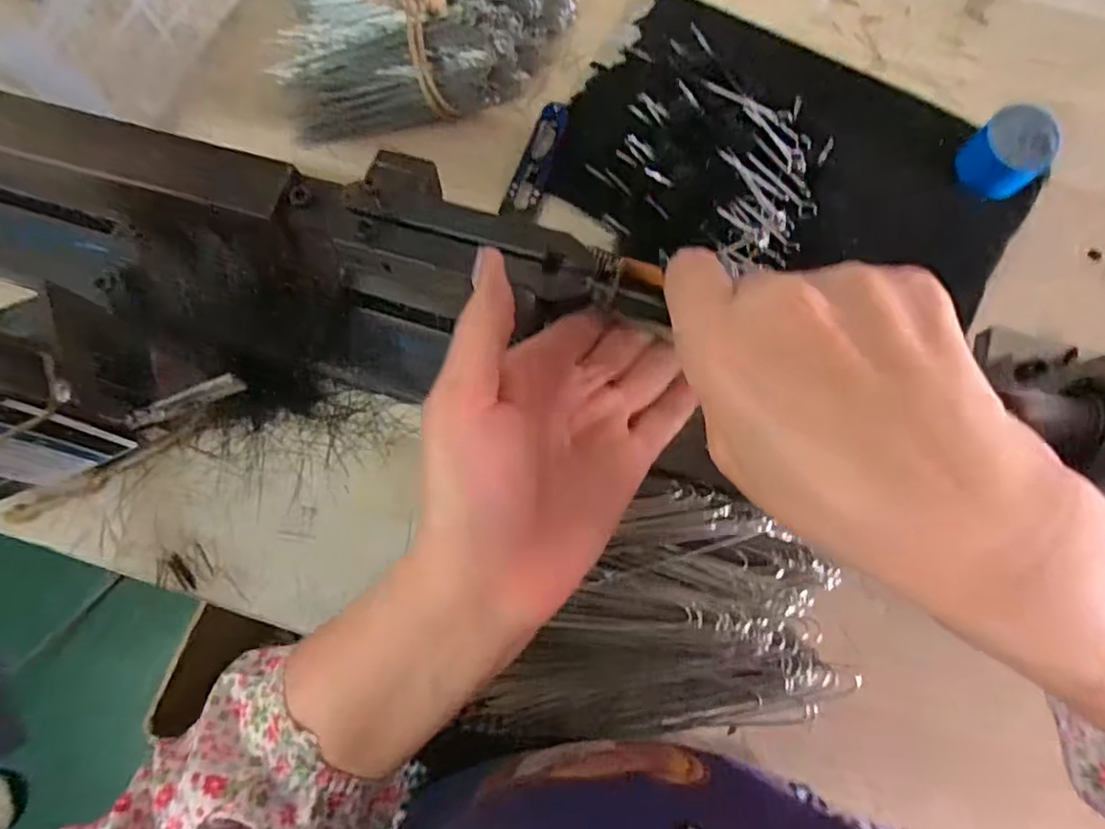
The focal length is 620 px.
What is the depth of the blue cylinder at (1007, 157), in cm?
42.9
